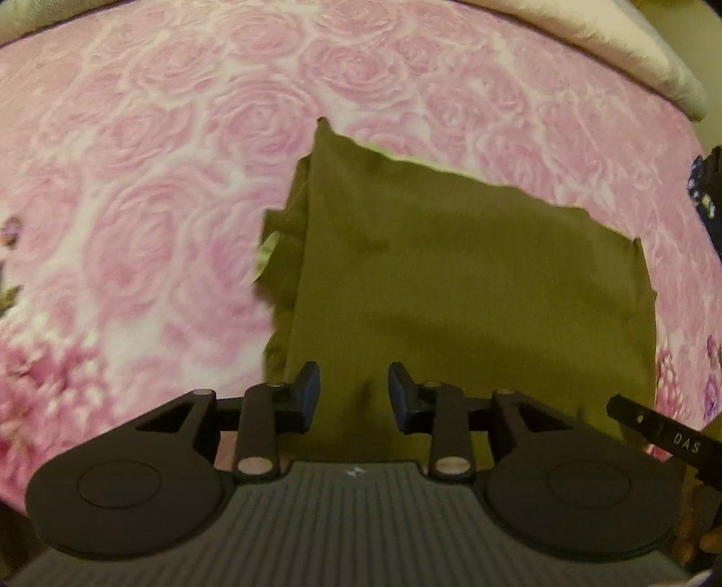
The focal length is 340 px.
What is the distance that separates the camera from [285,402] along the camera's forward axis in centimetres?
9.7

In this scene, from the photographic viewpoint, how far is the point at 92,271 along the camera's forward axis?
0.220 metres

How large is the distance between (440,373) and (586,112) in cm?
47.7

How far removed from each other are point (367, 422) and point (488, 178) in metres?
0.251

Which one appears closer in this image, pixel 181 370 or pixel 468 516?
pixel 468 516

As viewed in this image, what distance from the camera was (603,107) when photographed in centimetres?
39.5

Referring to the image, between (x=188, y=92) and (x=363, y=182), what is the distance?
216mm

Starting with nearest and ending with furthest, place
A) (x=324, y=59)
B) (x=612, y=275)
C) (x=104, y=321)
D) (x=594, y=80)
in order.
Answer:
(x=104, y=321) < (x=612, y=275) < (x=324, y=59) < (x=594, y=80)

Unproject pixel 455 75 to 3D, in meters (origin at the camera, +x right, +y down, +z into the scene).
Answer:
(0.128, -0.261, 0.341)

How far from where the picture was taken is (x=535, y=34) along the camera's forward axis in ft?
1.368

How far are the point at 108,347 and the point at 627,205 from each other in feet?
1.961

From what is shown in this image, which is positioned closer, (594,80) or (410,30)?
(410,30)

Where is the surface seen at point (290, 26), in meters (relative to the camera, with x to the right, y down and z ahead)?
(-0.075, -0.327, 0.325)

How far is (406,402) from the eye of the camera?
0.334 feet

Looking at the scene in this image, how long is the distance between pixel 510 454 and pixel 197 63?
1.387 feet

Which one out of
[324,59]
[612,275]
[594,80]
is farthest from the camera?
[594,80]

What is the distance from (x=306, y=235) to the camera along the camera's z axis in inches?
8.16

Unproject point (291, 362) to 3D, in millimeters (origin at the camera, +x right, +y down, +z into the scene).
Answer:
(-35, 43, 191)

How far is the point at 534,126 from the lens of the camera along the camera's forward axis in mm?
337

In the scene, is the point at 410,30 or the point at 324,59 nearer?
the point at 324,59

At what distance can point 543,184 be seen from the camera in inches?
12.22

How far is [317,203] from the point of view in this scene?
21.2cm

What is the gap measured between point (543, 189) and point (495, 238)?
0.430ft
